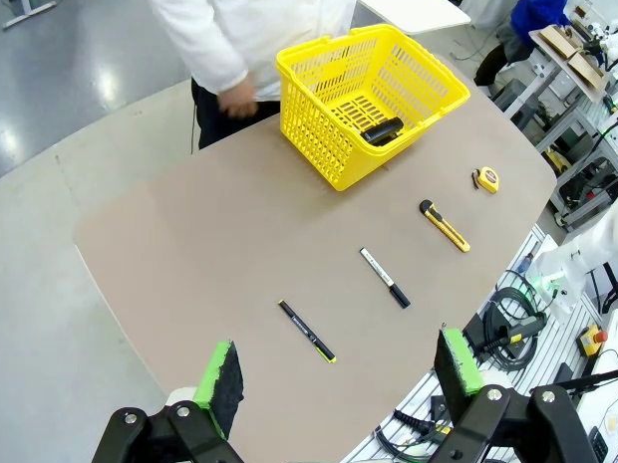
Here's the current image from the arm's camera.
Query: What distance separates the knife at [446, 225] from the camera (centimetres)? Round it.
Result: The depth is 74 cm.
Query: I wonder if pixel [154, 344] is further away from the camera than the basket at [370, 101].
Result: No
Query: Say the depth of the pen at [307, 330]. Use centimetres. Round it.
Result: The depth is 57 cm.
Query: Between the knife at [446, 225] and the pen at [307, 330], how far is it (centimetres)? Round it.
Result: roughly 38 cm
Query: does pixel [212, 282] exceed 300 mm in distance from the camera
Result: Yes
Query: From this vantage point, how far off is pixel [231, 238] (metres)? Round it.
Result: 0.62 m or so.
